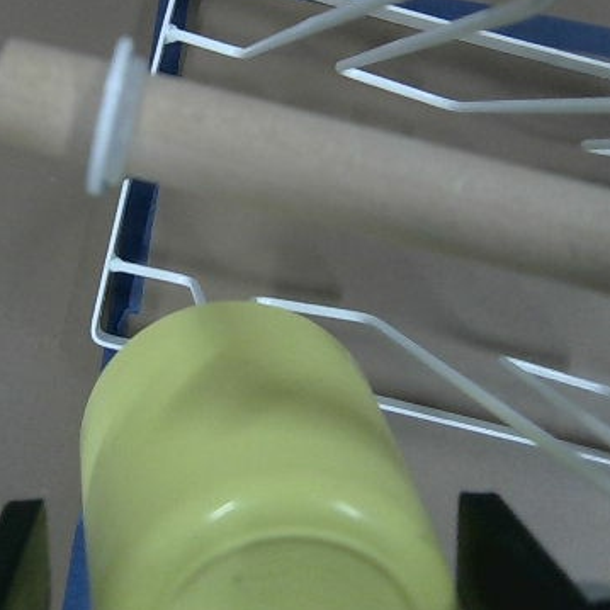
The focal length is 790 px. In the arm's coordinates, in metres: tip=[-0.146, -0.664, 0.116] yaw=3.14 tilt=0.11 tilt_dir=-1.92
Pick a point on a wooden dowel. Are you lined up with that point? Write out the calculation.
Wooden dowel: at (408, 189)
Where the gripper would land: (248, 524)
Error right in the image ≈ 0.015 m
Error up in the image ≈ 0.064 m
Image right, in the arm's axes = (cos(yaw), sin(yaw)) = (cos(3.14), sin(3.14)) = (-1.000, 0.002)
Image up, in the arm's axes = (-sin(yaw), cos(yaw)) = (-0.002, -1.000)
Move = error right · image right + error up · image up = 0.015 · (-1.000, 0.002) + 0.064 · (-0.002, -1.000) = (-0.015, -0.064) m
New position = tip + move = (-0.146, -0.664) + (-0.015, -0.064) = (-0.161, -0.728) m
Length of the move = √((-0.015)² + (-0.064)²) = 0.066 m
Lined up (within 0.02 m)? 0.066 ≥ 0.02, so no
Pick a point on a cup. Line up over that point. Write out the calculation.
Cup: at (255, 463)
Where the gripper would land: (248, 524)
Error right in the image ≈ -0.002 m
Error up in the image ≈ 0.024 m
Image right, in the arm's axes = (cos(yaw), sin(yaw)) = (cos(3.14), sin(3.14)) = (-1.000, 0.002)
Image up, in the arm's axes = (-sin(yaw), cos(yaw)) = (-0.002, -1.000)
Move = error right · image right + error up · image up = -0.002 · (-1.000, 0.002) + 0.024 · (-0.002, -1.000) = (0.002, -0.024) m
New position = tip + move = (-0.146, -0.664) + (0.002, -0.024) = (-0.144, -0.688) m
Length of the move = √(0.002² + (-0.024)²) = 0.024 m
Lined up before moving (within 0.02 m)? 0.024 ≥ 0.02, so no
